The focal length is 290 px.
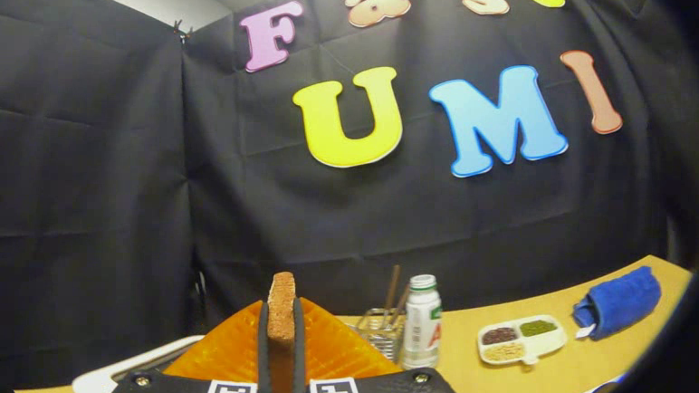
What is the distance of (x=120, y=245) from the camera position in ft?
1.903

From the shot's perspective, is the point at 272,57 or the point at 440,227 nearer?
the point at 440,227

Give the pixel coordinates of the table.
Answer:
(565, 377)

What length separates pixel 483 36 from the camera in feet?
2.176

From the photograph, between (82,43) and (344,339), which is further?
(82,43)

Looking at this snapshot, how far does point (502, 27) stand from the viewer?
2.108 ft

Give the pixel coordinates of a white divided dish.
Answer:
[522, 340]

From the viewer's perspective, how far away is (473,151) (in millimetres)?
679

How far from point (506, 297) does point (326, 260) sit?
506 mm

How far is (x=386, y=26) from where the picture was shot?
0.749m

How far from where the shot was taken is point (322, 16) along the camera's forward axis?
0.811 meters

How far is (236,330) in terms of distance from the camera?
10.5cm

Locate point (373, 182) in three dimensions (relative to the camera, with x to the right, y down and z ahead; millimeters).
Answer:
(62, -40, 739)

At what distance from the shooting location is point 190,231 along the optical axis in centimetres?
82.8

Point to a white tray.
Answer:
(121, 377)

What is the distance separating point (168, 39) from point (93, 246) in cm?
97.6

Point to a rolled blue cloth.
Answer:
(619, 301)

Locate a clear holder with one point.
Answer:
(382,332)

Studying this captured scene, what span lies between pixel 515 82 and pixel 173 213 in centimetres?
109.8

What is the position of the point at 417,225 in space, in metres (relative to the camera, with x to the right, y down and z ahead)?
(0.170, 0.080, 0.702)

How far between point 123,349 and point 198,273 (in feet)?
1.344

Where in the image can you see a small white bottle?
(421,323)

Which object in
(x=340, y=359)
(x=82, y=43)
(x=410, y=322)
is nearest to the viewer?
(x=340, y=359)
